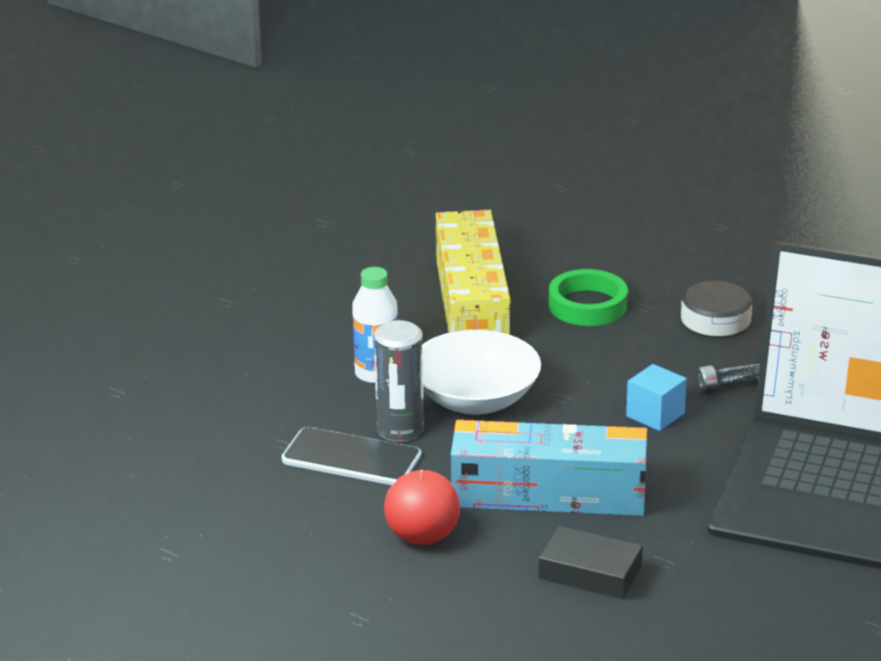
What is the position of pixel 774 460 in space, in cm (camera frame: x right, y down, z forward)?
(37.0, 14.4, 257.1)

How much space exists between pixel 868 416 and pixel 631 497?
1.005 ft

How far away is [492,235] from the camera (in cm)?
289.8

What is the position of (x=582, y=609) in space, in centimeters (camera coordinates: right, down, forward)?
(14.5, 28.5, 236.9)

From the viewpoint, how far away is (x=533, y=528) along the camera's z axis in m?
2.49

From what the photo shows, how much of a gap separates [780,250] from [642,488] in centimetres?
31.9

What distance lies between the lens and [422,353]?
2718 mm

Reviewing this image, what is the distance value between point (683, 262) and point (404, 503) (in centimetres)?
70.4

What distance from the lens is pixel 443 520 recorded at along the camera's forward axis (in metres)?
2.43

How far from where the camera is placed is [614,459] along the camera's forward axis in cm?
247.7

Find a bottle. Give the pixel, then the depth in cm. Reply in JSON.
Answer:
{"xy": [370, 318], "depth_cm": 269.7}

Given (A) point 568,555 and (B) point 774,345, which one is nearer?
(A) point 568,555

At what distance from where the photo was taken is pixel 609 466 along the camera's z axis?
8.129 feet

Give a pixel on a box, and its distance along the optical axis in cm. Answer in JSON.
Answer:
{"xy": [471, 272], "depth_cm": 281.9}

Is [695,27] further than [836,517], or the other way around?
[695,27]

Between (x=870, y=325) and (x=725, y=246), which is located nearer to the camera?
(x=870, y=325)

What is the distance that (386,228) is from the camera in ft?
10.05

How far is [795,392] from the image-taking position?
2.62m

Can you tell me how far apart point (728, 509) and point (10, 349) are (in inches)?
35.65
